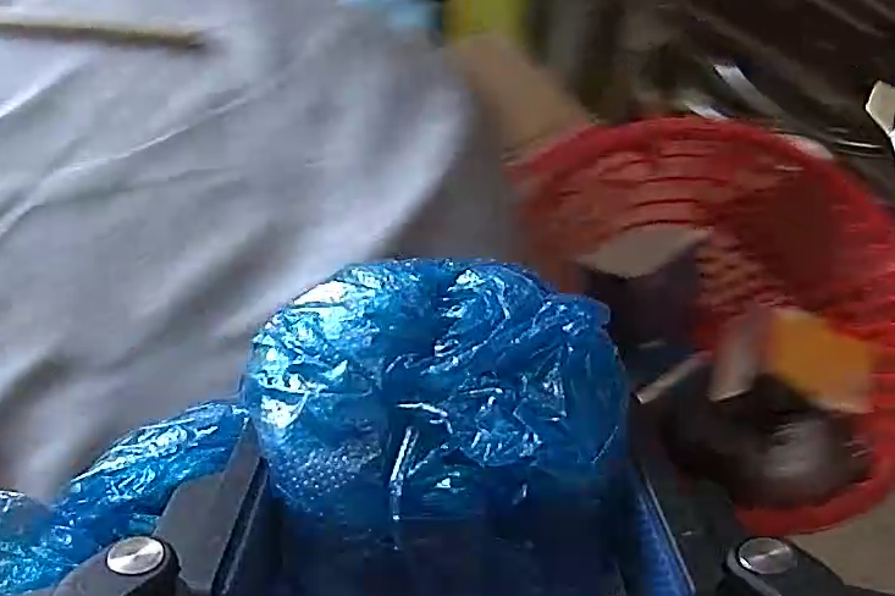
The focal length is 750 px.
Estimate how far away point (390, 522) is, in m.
0.090
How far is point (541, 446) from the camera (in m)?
0.093
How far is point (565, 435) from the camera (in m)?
0.094
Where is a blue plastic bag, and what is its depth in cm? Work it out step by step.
Pixel: (438, 410)
Opposite edges: (269, 462), (623, 462)
Size in pixels = 623 - 269 = 354 px
True size ~ 4.7 cm
Depth = focal length * true size / size in pixels = 750 * 4.7 / 354 = 10.0 cm
